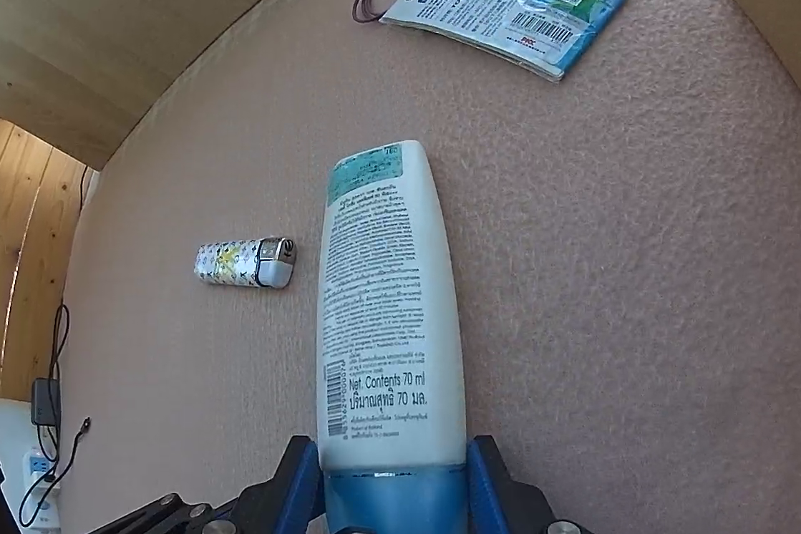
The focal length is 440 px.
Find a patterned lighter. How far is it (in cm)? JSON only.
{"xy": [245, 265], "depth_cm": 20.2}
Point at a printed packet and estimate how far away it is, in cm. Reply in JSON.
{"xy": [510, 9], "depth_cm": 13.5}
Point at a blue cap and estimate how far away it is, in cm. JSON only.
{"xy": [417, 511], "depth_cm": 11.3}
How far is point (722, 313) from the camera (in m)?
0.091
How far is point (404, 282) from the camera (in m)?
0.129
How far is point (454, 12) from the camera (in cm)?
14.9
